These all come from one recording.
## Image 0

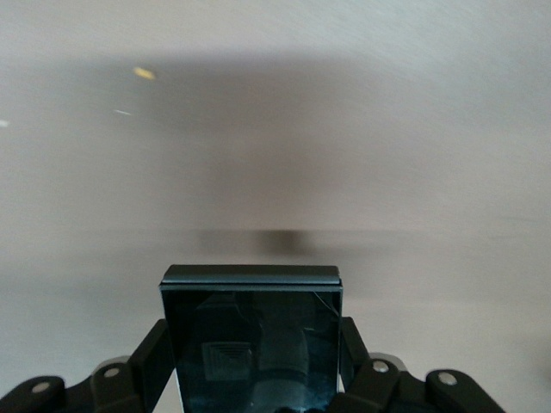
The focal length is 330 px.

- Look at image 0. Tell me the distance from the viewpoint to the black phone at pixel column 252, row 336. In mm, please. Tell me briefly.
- Estimated at 135 millimetres.
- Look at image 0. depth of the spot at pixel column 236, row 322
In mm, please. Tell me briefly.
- It's about 133 millimetres away.
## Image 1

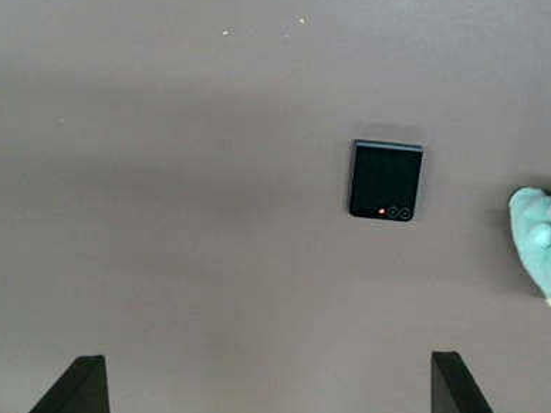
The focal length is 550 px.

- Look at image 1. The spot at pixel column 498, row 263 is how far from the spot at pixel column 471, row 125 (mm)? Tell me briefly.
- About 160 millimetres.
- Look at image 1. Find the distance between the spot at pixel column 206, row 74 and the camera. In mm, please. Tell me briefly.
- The camera is 575 millimetres from the spot at pixel column 206, row 74.
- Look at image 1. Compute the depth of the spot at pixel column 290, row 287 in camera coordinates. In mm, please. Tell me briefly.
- Roughly 641 millimetres.
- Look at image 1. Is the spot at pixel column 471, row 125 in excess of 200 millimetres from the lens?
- Yep
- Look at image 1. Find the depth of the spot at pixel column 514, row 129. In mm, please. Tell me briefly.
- Roughly 558 millimetres from the viewpoint.
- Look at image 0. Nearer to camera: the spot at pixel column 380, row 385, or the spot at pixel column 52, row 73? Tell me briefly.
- Looks like the spot at pixel column 380, row 385.
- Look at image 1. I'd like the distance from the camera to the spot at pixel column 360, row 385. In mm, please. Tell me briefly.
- It's 672 millimetres away.
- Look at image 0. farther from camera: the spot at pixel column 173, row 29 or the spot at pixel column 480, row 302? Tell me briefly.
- It's the spot at pixel column 480, row 302.
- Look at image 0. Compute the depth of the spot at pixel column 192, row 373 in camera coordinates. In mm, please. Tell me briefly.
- Around 144 millimetres.
